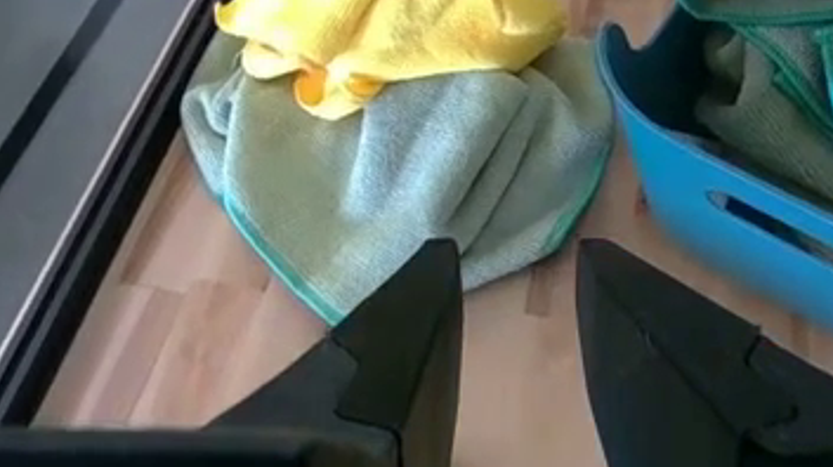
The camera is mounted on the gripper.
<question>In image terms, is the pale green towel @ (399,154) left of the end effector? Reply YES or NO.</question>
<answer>YES.</answer>
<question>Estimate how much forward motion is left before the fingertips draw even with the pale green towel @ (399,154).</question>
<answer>About 25.7 cm, forward only.</answer>
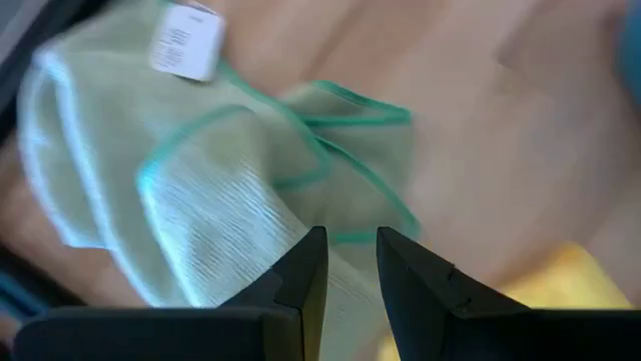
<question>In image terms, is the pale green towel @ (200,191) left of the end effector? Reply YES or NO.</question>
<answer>YES.</answer>
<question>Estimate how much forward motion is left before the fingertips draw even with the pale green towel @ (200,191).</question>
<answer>About 3.9 cm, forward only.</answer>
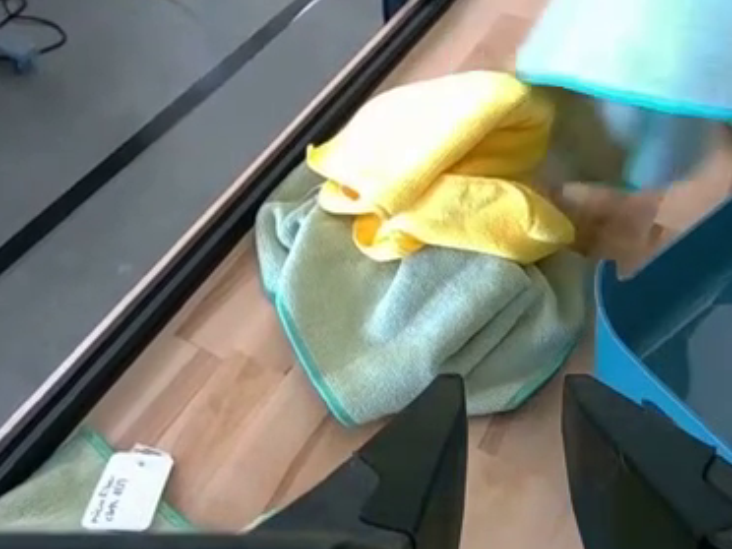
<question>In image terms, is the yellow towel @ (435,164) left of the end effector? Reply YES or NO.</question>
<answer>YES.</answer>
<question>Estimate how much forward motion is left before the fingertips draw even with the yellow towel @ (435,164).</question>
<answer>About 28.6 cm, forward only.</answer>
